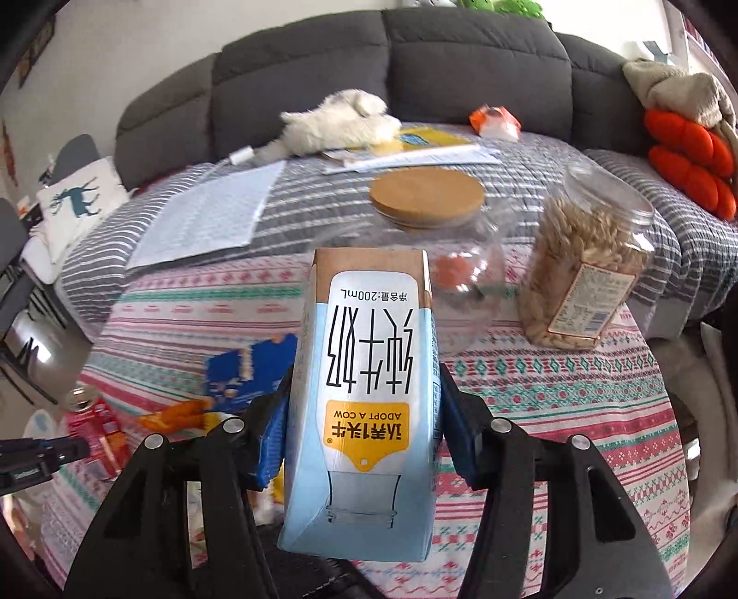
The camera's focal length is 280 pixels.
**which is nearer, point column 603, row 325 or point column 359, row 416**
point column 359, row 416

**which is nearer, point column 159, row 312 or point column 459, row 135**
point column 159, row 312

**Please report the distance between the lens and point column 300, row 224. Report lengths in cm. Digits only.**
35.0

